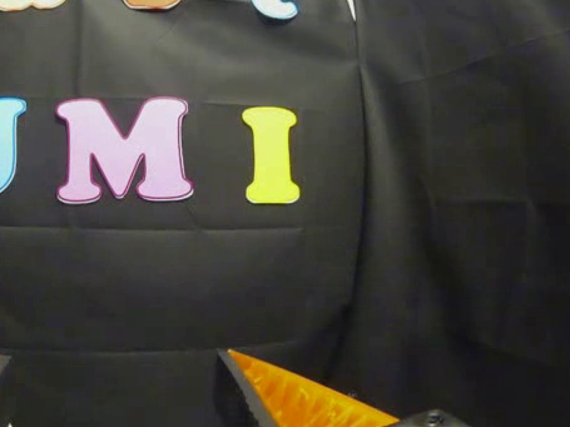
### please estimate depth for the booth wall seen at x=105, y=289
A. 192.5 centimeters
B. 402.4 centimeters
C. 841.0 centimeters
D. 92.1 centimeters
D

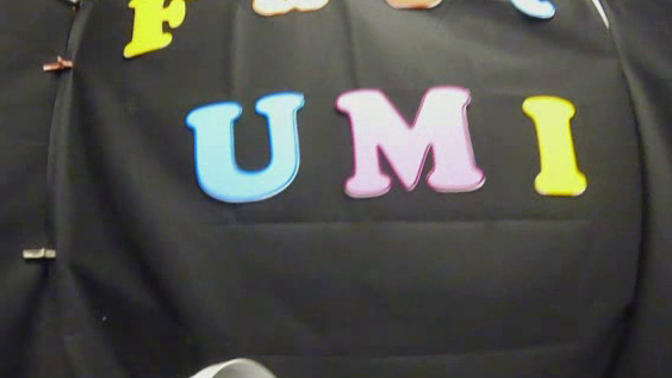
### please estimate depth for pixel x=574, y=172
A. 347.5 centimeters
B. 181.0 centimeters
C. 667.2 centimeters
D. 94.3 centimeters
D

